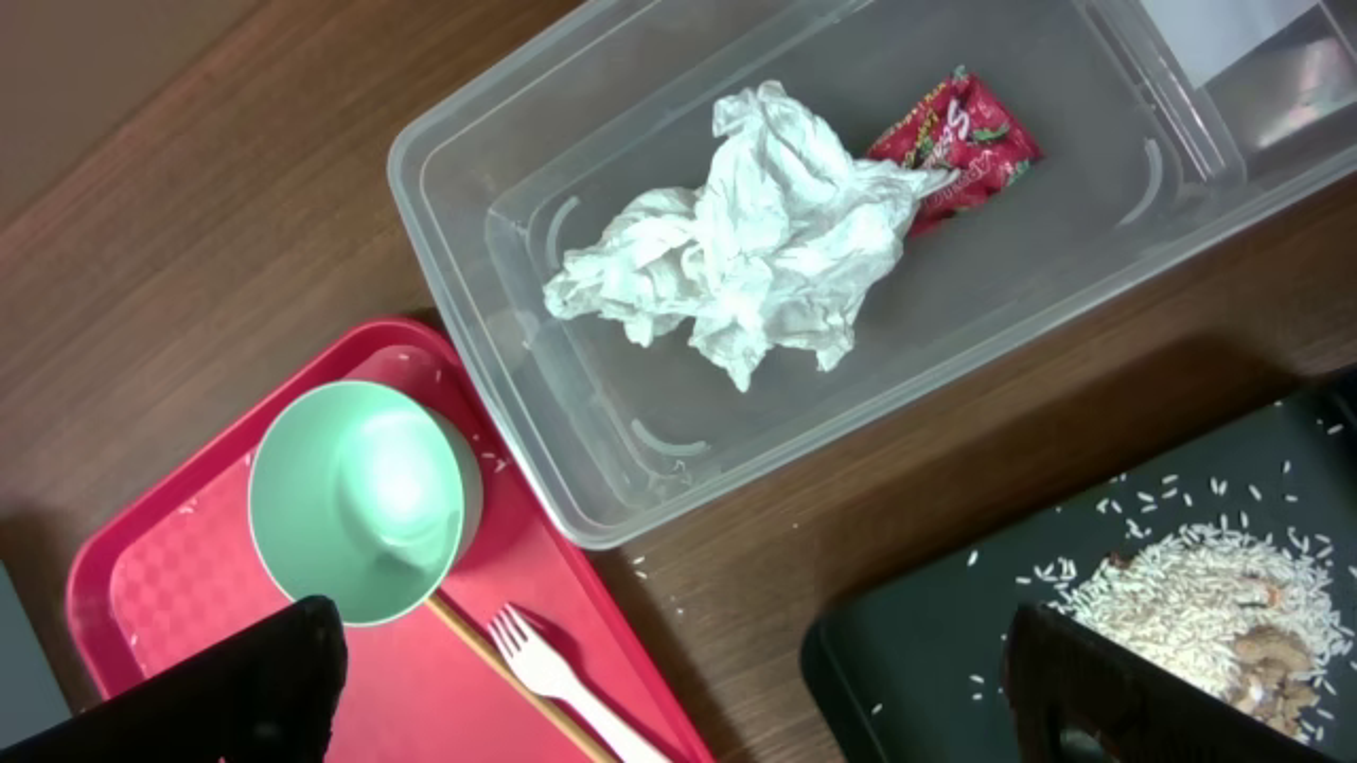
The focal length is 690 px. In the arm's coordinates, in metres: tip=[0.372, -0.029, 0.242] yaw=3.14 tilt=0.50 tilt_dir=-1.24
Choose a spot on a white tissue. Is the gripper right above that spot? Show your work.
White tissue: at (755, 253)
Going straight down, the gripper lands at: (764, 473)
Error right in the picture: about -0.001 m
Error up in the picture: about 0.100 m
Picture right, in the arm's axes = (cos(yaw), sin(yaw)) = (cos(3.14), sin(3.14)) = (-1.000, 0.002)
Picture up, in the arm's axes = (-sin(yaw), cos(yaw)) = (-0.002, -1.000)
Move = error right * picture right + error up * picture up = -0.001 * (-1.000, 0.002) + 0.100 * (-0.002, -1.000) = (0.001, -0.100) m
Goal = tip + move = (0.372, -0.029) + (0.001, -0.100) = (0.373, -0.129) m
Distance to move = sqrt(0.001^2 + (-0.100)^2) = 0.100 m
Lined up (within 0.02 m)? 0.100 >= 0.02, so no
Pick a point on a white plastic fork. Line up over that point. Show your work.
White plastic fork: at (539, 666)
Going straight down, the gripper lands at: (764, 473)
Error right in the picture: about -0.116 m
Error up in the picture: about -0.102 m
Picture right, in the arm's axes = (cos(yaw), sin(yaw)) = (cos(3.14), sin(3.14)) = (-1.000, 0.002)
Picture up, in the arm's axes = (-sin(yaw), cos(yaw)) = (-0.002, -1.000)
Move = error right * picture right + error up * picture up = -0.116 * (-1.000, 0.002) + (-0.102) * (-0.002, -1.000) = (0.116, 0.102) m
Goal = tip + move = (0.372, -0.029) + (0.116, 0.102) = (0.488, 0.073) m
Distance to move = sqrt(0.116^2 + 0.102^2) = 0.154 m
Lined up already (within 0.02 m)? 0.154 >= 0.02, so no
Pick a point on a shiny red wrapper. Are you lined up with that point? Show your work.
Shiny red wrapper: at (959, 134)
Going straight down, the gripper lands at: (764, 473)
Error right in the picture: about 0.089 m
Error up in the picture: about 0.155 m
Picture right, in the arm's axes = (cos(yaw), sin(yaw)) = (cos(3.14), sin(3.14)) = (-1.000, 0.002)
Picture up, in the arm's axes = (-sin(yaw), cos(yaw)) = (-0.002, -1.000)
Move = error right * picture right + error up * picture up = 0.089 * (-1.000, 0.002) + 0.155 * (-0.002, -1.000) = (-0.089, -0.155) m
Goal = tip + move = (0.372, -0.029) + (-0.089, -0.155) = (0.283, -0.184) m
Distance to move = sqrt((-0.089)^2 + (-0.155)^2) = 0.179 m
Lined up (within 0.02 m)? 0.179 >= 0.02, so no
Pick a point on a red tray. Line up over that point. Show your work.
Red tray: at (166, 586)
Going straight down, the gripper lands at: (764, 473)
Error right in the picture: about -0.356 m
Error up in the picture: about -0.076 m
Picture right, in the arm's axes = (cos(yaw), sin(yaw)) = (cos(3.14), sin(3.14)) = (-1.000, 0.002)
Picture up, in the arm's axes = (-sin(yaw), cos(yaw)) = (-0.002, -1.000)
Move = error right * picture right + error up * picture up = -0.356 * (-1.000, 0.002) + (-0.076) * (-0.002, -1.000) = (0.356, 0.075) m
Goal = tip + move = (0.372, -0.029) + (0.356, 0.075) = (0.728, 0.046) m
Distance to move = sqrt(0.356^2 + 0.075^2) = 0.364 m
Lined up already (within 0.02 m)? 0.364 >= 0.02, so no
